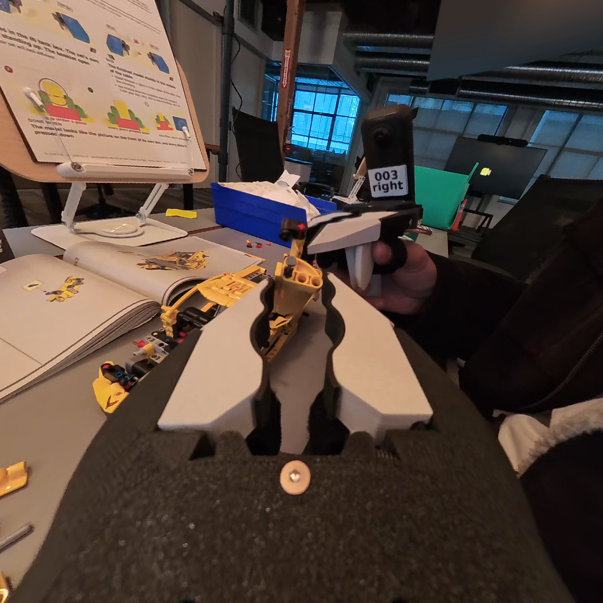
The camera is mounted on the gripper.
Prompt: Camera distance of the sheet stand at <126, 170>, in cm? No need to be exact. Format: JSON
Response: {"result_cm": 40}

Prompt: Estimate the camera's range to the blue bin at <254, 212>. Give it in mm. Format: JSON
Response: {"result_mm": 627}

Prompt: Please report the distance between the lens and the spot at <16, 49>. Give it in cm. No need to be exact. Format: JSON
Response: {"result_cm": 31}

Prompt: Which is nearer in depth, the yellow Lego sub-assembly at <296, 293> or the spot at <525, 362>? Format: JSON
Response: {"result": "yellow Lego sub-assembly at <296, 293>"}

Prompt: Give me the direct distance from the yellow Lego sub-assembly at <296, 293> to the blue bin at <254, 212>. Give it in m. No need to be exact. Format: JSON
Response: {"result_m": 0.54}

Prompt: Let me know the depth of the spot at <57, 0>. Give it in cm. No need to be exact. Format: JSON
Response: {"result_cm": 34}

